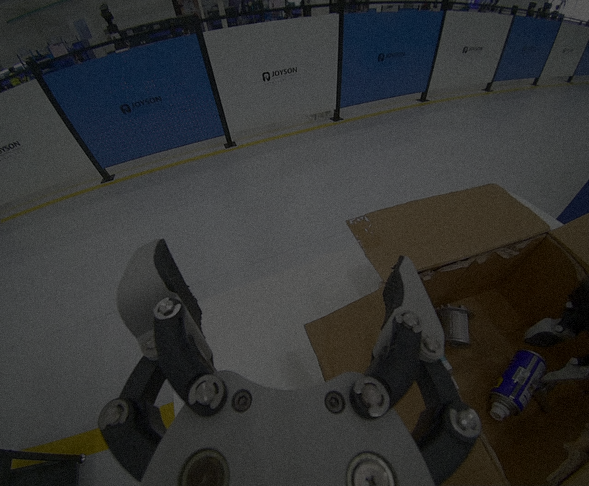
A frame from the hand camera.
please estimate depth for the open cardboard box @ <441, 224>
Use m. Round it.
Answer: 0.3 m
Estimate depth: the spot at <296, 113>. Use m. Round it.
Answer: 2.7 m
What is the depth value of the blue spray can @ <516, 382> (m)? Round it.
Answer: 0.3 m
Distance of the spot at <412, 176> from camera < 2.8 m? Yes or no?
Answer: yes
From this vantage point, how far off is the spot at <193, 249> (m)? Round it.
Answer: 1.6 m
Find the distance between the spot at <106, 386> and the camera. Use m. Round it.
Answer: 1.0 m
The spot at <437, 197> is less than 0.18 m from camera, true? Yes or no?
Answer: no
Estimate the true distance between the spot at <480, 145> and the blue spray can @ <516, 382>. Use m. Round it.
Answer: 2.8 m
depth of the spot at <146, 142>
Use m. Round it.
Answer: 2.4 m
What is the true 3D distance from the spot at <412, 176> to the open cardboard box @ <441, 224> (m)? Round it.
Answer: 1.9 m
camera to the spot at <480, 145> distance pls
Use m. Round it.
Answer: 2.2 m
